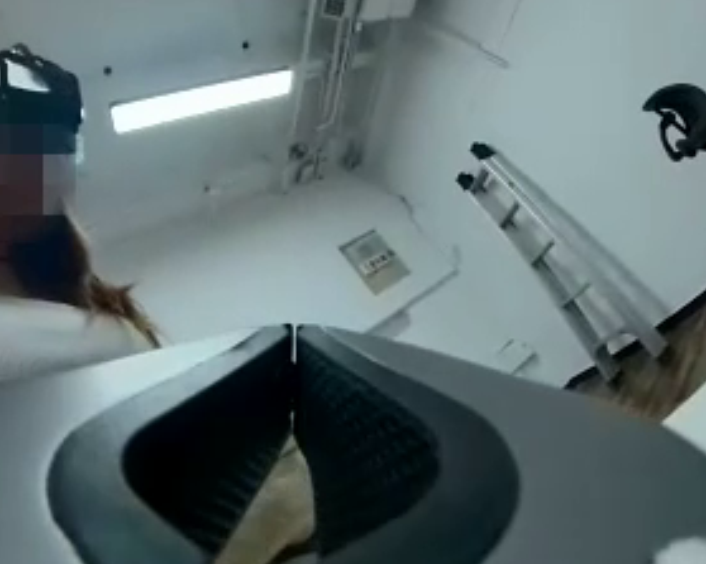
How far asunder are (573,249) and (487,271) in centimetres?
95.5

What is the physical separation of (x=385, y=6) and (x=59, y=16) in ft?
6.748

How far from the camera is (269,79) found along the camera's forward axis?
6.518 ft

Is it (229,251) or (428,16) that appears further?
(229,251)

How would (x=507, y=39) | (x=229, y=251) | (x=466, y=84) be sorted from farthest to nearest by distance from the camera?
(x=229, y=251), (x=466, y=84), (x=507, y=39)

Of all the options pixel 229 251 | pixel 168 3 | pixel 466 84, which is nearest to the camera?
pixel 168 3

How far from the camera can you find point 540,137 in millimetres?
2238

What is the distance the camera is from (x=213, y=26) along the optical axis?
6.505 ft

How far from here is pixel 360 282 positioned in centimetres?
311.2

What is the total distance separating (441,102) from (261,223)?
1750 millimetres

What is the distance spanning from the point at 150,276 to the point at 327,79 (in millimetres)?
2067

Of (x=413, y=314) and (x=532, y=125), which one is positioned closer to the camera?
(x=532, y=125)

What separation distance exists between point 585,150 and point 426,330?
170.6cm

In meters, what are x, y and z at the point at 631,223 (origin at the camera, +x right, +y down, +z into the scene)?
(1.649, -0.230, 2.083)

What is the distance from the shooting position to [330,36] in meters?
2.461

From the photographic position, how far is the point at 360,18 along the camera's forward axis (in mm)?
2036

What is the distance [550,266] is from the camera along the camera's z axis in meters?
2.577

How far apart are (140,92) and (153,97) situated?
627 millimetres

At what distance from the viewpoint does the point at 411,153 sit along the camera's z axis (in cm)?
316.5

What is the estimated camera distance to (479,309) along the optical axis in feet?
10.680

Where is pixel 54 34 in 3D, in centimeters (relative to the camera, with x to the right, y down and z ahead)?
(-170.0, -127.5, 144.6)

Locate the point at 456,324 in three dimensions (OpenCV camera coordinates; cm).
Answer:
(81.4, 35.6, 316.4)

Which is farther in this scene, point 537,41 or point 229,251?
point 229,251
